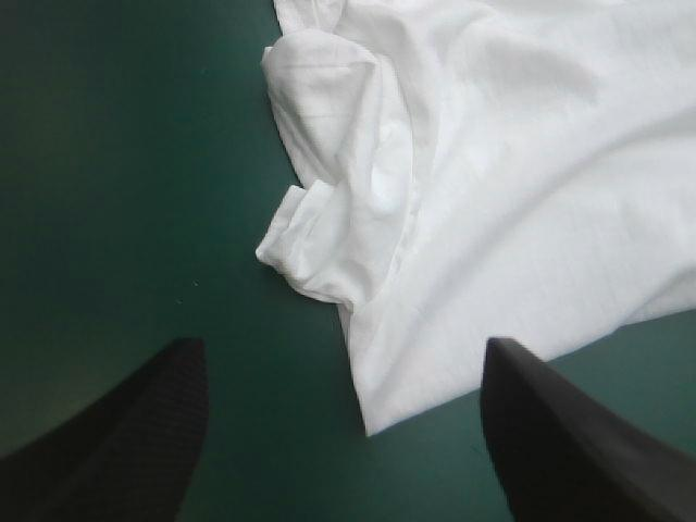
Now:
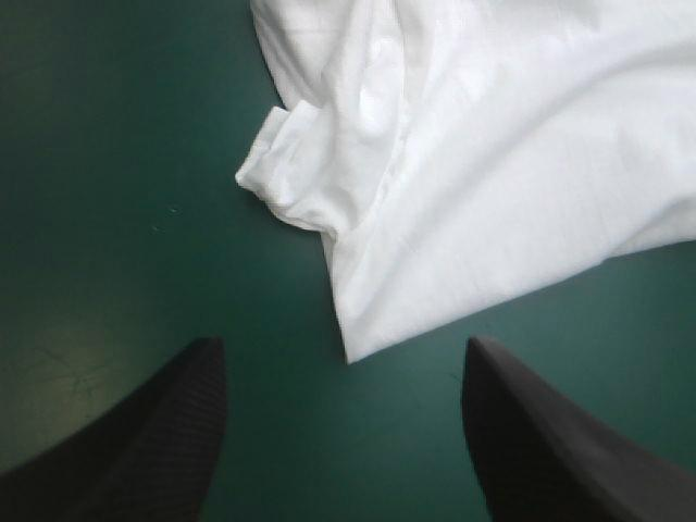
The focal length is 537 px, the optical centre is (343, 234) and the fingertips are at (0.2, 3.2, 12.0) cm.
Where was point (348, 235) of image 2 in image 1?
[364, 307]
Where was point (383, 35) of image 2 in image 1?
[392, 119]
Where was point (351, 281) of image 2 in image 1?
[368, 352]
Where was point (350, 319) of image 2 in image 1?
[368, 391]
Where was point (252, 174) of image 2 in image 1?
[272, 250]
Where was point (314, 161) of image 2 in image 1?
[330, 236]
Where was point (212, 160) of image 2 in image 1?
[231, 236]
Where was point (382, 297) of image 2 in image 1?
[398, 368]
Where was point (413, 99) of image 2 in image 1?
[422, 176]
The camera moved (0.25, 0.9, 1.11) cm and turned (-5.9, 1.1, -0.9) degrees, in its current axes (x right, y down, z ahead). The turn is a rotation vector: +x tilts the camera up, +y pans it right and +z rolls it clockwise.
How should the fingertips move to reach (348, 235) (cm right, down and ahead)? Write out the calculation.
Same point in image 1: (364, 307)
Lens distortion: small
Without the rotation = (364, 307) rotated by (5.9, -1.1, 0.9) degrees = (353, 251)
Parallax in y = 251 − 235 = 16 px
Pixels from centre = 251 − 234 = 17 px
Depth = (focal length × move down − pixels from centre × move ahead) / parallax = (537 × 0.9 − 17 × 1.11) / 16 = (483.3 − 18.87) / 16 = 464.43 / 16 = 29.0 cm
Right of the camera = (x − centre x) × depth / focal length = (348 − 343) × 29.0 / 537 = 0.3 cm
Down from the camera = (y − centre y) × depth / focal length = (235 − 234) × 29.0 / 537 = 0.1 cm
Offset = (right, down, depth) − fingertips = (0.3, 0.1, 29.0) − (0.2, 3.2, 12.0) = (0.1, -3.1, 17.0) cm
Is that point where the fingertips would close? no
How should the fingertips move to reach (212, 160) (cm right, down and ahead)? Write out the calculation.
Same point in image 1: (231, 236)
Lens distortion: small
Without the rotation = (231, 236) rotated by (5.9, -1.1, 0.9) degrees = (220, 179)
Parallax in y = 179 − 160 = 19 px
Pixels from centre = 179 − 234 = -55 px
Depth = (focal length × move down − pixels from centre × move ahead) / parallax = (537 × 0.9 − (-55) × 1.11) / 19 = (483.3 − (-61.05)) / 19 = 544.35 / 19 = 28.7 cm
Right of the camera = (x − centre x) × depth / focal length = (212 − 343) × 28.7 / 537 = -7.0 cm
Down from the camera = (y − centre y) × depth / focal length = (160 − 234) × 28.7 / 537 = -4.0 cm
Offset = (right, down, depth) − fingertips = (-7.0, -4.0, 28.7) − (0.2, 3.2, 12.0) = (-7.2, -7.2, 16.7) cm
Is that point where the fingertips would close? no
